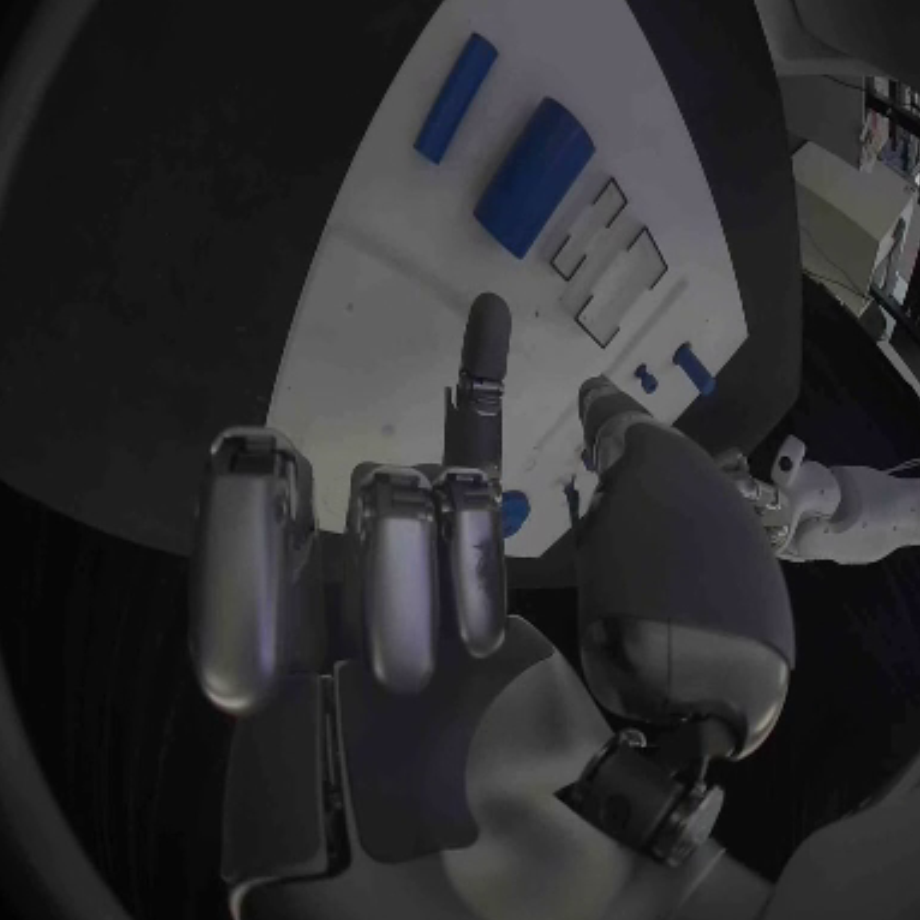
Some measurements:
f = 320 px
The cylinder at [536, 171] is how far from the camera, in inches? Maybe 5.1 in.
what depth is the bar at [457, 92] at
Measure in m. Roughly 0.108 m from the viewpoint.
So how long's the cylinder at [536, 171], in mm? I make the cylinder at [536, 171] about 60 mm.
